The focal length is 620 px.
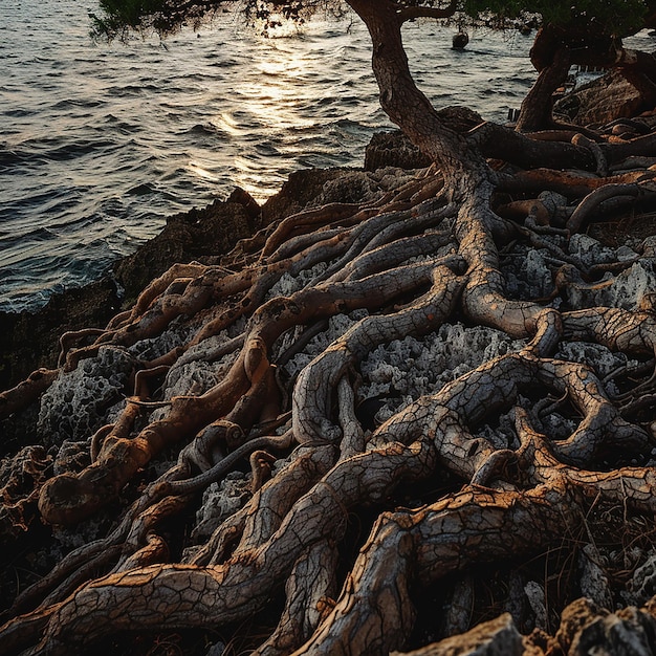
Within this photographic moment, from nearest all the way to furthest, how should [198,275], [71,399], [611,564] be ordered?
[611,564] < [71,399] < [198,275]

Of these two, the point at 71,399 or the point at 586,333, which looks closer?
the point at 586,333

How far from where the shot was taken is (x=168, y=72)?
30.5 meters

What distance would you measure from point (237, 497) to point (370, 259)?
11.0 ft

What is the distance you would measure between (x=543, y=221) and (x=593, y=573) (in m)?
4.99

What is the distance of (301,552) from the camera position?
3730 millimetres

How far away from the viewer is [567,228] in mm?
7141

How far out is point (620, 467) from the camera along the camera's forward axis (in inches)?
167

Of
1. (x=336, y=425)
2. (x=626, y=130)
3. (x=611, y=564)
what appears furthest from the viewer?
(x=626, y=130)

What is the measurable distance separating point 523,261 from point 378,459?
3.70 metres

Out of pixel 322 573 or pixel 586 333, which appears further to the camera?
pixel 586 333

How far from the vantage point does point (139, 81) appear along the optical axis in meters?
29.2

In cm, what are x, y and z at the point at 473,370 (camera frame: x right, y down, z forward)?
(118, 35, 505)

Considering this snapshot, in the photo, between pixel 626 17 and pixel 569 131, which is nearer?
pixel 626 17

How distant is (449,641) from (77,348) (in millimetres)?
7546

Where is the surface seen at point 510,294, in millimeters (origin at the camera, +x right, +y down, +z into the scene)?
(1920, -347, 6504)

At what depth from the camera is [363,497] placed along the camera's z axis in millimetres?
3957

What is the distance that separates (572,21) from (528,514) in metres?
6.66

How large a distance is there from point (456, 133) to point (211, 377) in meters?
4.34

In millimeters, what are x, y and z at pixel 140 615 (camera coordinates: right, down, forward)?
(-1125, 1730, 3725)

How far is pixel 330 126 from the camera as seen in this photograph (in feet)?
75.5

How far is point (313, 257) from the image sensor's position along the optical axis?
27.0 feet

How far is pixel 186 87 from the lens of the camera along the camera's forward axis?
28.1 metres
